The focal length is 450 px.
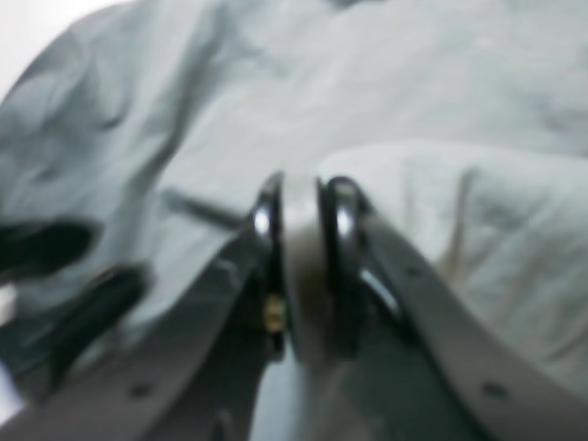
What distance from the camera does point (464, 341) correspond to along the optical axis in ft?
0.202

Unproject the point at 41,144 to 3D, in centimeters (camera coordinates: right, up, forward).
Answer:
(-17.2, 5.2, 31.8)

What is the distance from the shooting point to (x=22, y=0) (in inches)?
15.40

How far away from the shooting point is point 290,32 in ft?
0.929

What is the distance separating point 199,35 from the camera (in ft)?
0.950

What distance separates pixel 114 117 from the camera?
1.007ft

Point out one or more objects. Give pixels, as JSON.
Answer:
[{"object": "t-shirt", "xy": [531, 230]}]

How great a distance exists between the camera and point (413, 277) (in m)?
0.078

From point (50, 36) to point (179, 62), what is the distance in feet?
0.496

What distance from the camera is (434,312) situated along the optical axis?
0.068m

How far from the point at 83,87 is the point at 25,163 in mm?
67

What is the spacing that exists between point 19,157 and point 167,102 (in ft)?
0.390

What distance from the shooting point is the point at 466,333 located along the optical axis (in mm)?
63

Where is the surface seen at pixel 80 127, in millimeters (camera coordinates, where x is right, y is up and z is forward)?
(-144, 63, 314)
